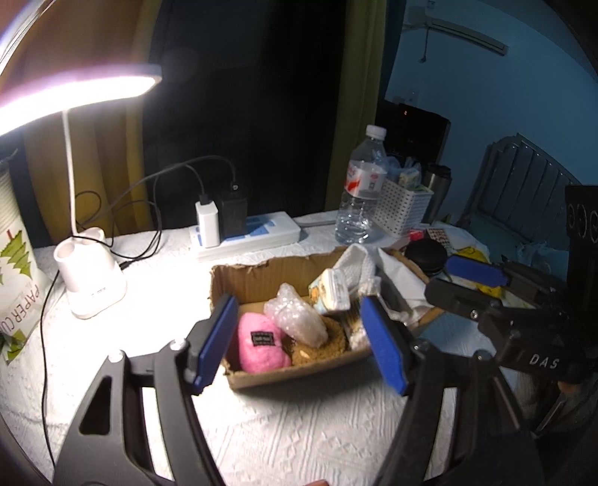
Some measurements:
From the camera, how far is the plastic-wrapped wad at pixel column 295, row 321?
20.7 cm
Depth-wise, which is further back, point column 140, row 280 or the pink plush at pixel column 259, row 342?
Point column 140, row 280
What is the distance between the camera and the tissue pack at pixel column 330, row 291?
23.8 cm
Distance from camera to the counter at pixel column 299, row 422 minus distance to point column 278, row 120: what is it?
-59.8 cm
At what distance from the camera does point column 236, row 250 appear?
35.4 cm
